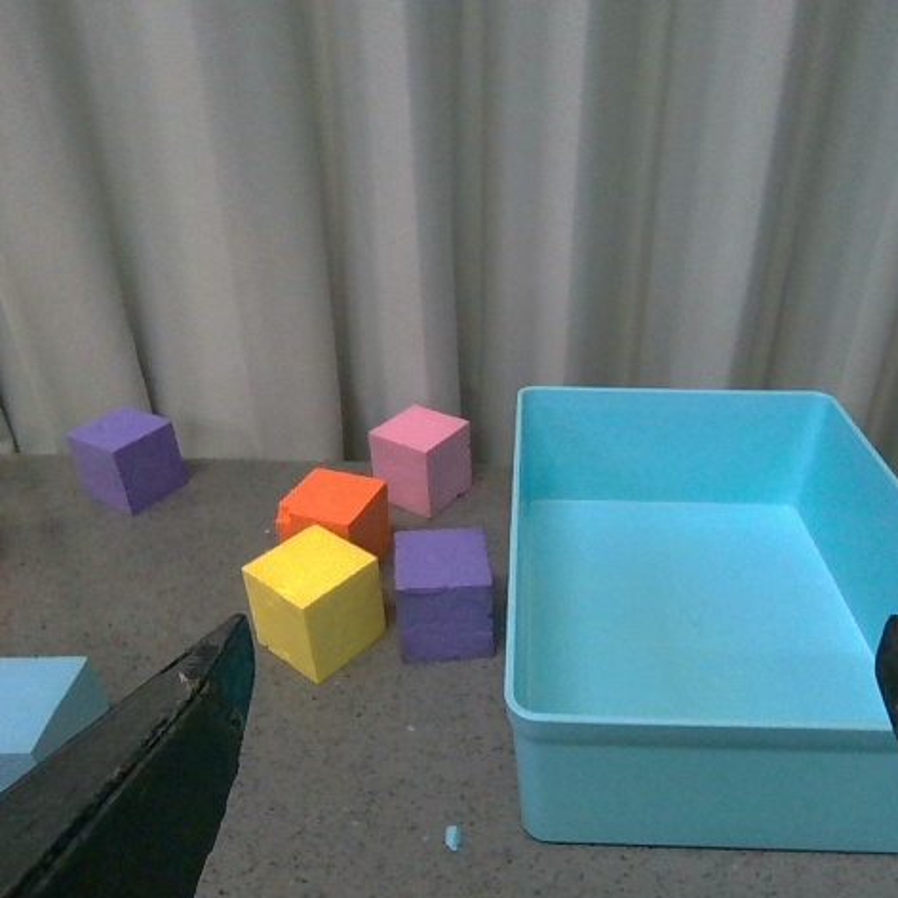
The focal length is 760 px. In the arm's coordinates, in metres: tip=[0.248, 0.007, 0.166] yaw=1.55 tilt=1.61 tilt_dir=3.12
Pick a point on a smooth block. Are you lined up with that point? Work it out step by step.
Smooth block: at (2, 731)
Spot straight below the gripper: below the image
Error right in the image ≈ -0.243 m
Error up in the image ≈ 0.172 m
Image right, in the arm's axes = (cos(yaw), sin(yaw)) = (cos(1.55), sin(1.55)) = (0.021, 1.000)
Image up, in the arm's axes = (-sin(yaw), cos(yaw)) = (-1.000, 0.021)
Move = error right · image right + error up · image up = -0.243 · (0.021, 1.000) + 0.172 · (-1.000, 0.021) = (-0.177, -0.239) m
Target = tip + move = (0.248, 0.007) + (-0.177, -0.239) = (0.071, -0.232) m
Length of the move = √((-0.177)² + (-0.239)²) = 0.297 m
Lined up (within 0.02 m)? 0.297 ≥ 0.02, so no
